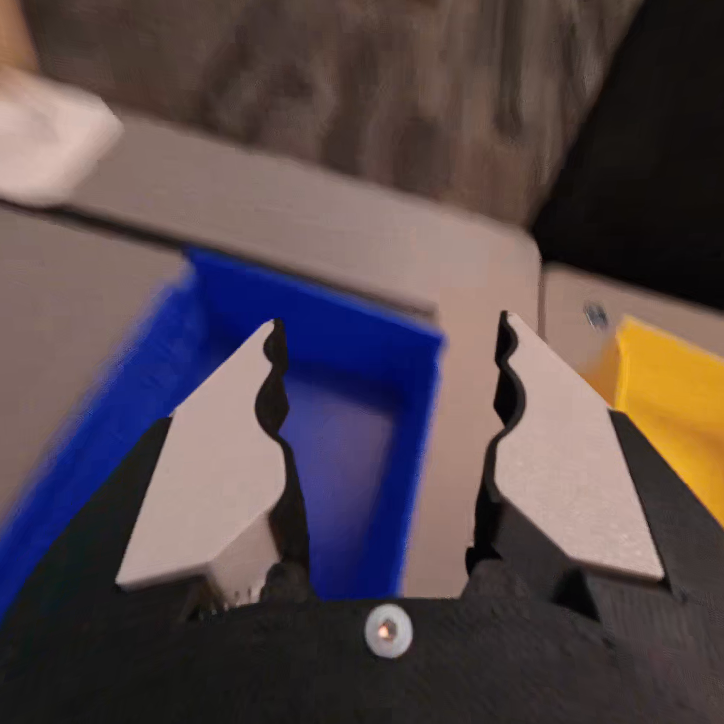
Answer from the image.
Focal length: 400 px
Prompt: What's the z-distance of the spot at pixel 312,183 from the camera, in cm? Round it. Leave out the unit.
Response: 51

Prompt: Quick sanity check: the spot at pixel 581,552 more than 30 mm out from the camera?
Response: Yes

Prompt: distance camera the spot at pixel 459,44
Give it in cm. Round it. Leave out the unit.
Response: 209

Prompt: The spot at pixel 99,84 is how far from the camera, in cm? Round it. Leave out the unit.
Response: 160

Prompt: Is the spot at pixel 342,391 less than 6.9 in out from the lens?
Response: No

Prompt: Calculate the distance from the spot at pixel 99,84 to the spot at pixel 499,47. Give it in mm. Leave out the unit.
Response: 1971

